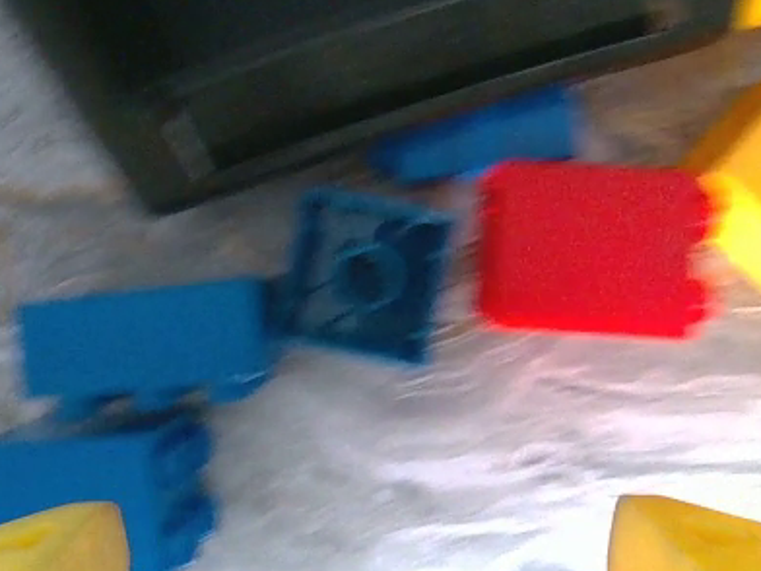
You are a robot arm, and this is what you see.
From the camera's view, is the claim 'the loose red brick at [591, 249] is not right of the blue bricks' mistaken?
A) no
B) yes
B
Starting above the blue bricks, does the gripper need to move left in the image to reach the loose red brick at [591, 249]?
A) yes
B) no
B
